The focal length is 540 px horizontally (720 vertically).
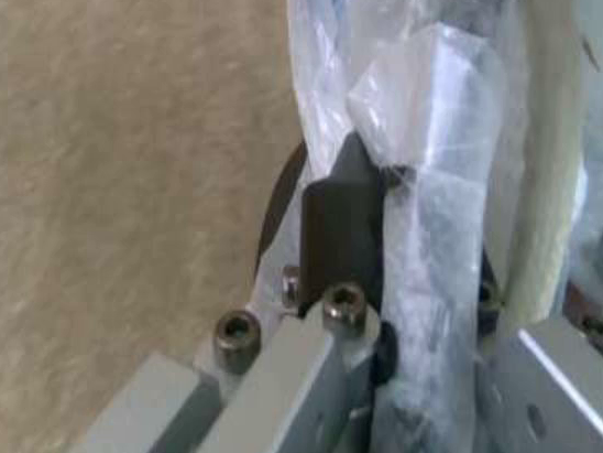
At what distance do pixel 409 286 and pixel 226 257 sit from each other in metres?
0.283

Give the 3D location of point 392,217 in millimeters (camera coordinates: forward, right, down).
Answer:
(110, 19, -1)

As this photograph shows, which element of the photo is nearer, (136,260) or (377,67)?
(377,67)

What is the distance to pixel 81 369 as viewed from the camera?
34.5cm

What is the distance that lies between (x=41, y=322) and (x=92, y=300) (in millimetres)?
31

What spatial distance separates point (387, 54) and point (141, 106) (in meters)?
0.287

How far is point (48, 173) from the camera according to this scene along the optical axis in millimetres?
352

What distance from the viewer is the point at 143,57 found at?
37.9cm

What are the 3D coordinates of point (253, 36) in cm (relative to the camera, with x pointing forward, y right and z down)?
(40.6, -3.6, -10.9)

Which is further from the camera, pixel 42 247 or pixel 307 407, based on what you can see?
pixel 42 247

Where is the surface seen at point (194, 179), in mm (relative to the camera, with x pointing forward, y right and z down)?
(378, -75, -25)

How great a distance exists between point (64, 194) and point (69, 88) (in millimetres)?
55

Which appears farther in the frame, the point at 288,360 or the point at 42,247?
the point at 42,247

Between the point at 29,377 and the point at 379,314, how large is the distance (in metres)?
0.294

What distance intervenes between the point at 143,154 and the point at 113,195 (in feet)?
0.093

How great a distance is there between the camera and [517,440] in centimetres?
9.4

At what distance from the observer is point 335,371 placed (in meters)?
0.092

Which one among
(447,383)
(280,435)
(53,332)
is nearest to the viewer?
(280,435)

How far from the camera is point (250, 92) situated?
15.70 inches

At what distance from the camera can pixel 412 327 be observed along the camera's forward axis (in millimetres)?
104

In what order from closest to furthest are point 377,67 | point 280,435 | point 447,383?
point 280,435 → point 447,383 → point 377,67

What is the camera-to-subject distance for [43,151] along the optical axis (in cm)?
35.2

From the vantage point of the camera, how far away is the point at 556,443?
8.4cm
